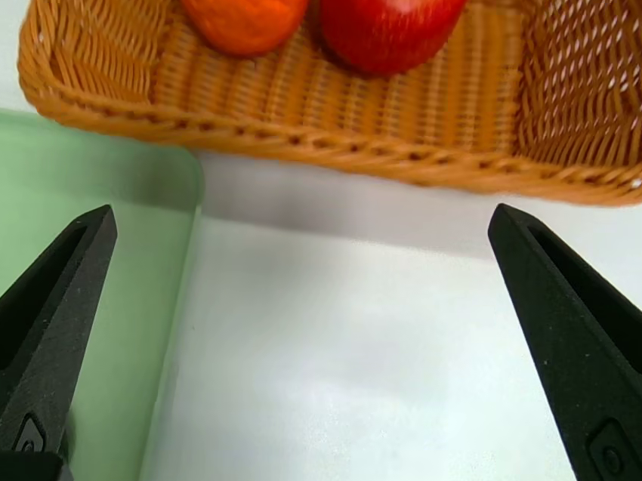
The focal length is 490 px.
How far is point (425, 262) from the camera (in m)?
0.29
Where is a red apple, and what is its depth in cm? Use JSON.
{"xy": [390, 5], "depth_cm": 23.8}
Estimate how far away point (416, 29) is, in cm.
24.3
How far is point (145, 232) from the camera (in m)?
0.29
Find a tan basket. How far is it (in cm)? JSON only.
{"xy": [541, 111], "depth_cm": 27.5}
